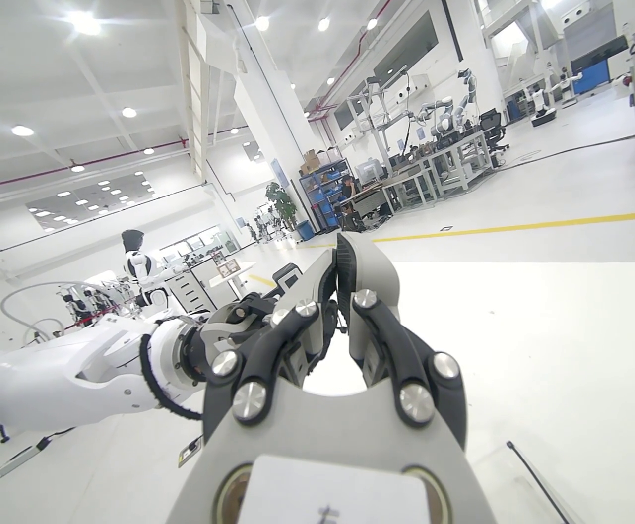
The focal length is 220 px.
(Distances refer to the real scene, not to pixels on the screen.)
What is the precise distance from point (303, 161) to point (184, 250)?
4.468 metres

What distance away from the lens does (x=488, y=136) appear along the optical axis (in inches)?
165.71

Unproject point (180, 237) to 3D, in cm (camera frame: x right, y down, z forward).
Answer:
(-460.9, -23.0, 652.4)

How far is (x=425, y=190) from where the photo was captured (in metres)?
4.030

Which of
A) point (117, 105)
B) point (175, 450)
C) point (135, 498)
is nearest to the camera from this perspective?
point (135, 498)

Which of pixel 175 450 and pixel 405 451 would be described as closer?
pixel 405 451

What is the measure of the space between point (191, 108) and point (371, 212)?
5324mm

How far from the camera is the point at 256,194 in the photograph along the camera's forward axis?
6821 millimetres

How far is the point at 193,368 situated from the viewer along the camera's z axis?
0.728 feet

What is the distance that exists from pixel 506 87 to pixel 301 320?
754.5cm

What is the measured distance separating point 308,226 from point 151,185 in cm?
506.7

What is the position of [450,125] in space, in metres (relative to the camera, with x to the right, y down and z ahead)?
(1.803, -1.886, 3.485)

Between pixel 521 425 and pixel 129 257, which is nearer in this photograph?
pixel 521 425

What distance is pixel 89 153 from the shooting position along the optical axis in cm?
553.0

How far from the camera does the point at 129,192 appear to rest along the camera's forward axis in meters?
6.282

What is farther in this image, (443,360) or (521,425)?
(521,425)

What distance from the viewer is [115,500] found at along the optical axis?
1.203m

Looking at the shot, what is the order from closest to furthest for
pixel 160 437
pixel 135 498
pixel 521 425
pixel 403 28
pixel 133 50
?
1. pixel 521 425
2. pixel 135 498
3. pixel 160 437
4. pixel 133 50
5. pixel 403 28

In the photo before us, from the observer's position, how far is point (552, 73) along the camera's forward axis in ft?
15.884

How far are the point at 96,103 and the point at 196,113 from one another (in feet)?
5.891

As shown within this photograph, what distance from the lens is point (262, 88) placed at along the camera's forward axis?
4358mm

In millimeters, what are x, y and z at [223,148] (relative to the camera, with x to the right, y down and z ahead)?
(-3400, -2918, 6627)

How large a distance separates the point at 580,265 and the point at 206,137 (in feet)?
24.638
